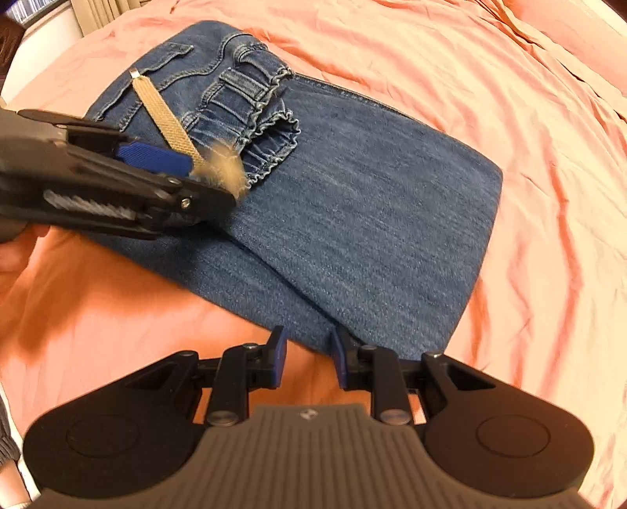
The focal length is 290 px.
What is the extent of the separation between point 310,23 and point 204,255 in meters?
0.427

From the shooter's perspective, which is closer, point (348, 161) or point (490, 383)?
point (490, 383)

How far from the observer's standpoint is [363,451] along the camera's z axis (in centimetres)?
4.6

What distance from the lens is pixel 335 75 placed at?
301mm

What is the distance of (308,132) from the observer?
224 mm

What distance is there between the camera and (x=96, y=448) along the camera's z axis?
1.44 inches

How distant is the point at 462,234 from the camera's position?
0.192 metres

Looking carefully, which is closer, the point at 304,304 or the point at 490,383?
the point at 490,383

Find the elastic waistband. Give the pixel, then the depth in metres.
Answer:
(258, 102), 0.194 metres

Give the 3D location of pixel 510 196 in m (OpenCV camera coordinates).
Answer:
(0.195, -0.065, 0.233)

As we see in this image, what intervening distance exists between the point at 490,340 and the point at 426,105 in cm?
25.9

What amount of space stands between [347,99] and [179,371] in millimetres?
254

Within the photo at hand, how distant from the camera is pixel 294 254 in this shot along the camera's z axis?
191 millimetres

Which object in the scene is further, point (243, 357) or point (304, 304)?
point (304, 304)

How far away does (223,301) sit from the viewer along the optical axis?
0.190 meters

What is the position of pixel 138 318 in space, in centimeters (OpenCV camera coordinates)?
(-13.1, 4.2, 18.9)

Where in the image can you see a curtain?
(93, 15)

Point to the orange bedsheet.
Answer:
(509, 117)

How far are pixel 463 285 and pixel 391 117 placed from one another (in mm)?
153

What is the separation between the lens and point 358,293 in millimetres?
182
